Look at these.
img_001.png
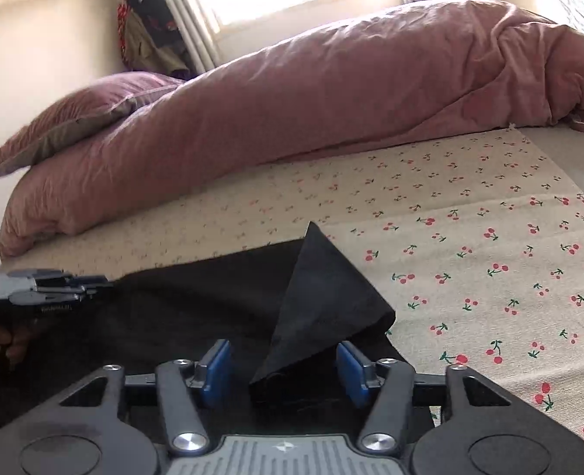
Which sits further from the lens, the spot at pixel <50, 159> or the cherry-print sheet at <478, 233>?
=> The spot at pixel <50, 159>
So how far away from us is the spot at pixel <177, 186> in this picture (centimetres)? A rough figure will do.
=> About 51 cm
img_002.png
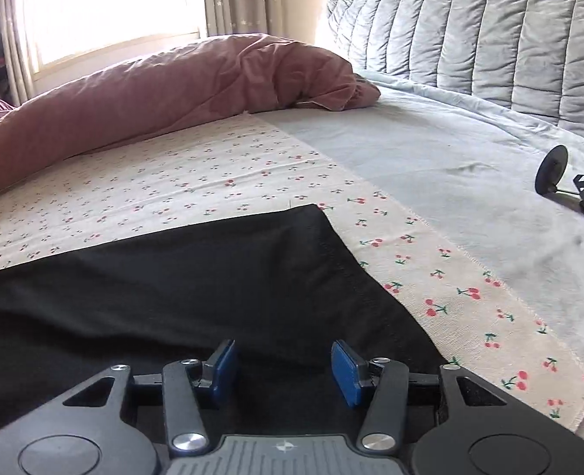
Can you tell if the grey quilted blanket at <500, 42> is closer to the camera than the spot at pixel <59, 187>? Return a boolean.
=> False
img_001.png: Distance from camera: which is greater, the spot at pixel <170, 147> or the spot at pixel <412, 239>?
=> The spot at pixel <170, 147>
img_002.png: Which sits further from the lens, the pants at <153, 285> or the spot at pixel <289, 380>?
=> The pants at <153, 285>
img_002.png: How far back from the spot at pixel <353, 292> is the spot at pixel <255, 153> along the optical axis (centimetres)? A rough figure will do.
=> About 25 cm
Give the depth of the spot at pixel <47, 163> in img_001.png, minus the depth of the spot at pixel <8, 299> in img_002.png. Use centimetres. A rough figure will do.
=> 43 cm
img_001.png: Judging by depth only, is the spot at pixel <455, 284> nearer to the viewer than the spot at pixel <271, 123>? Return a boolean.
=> True
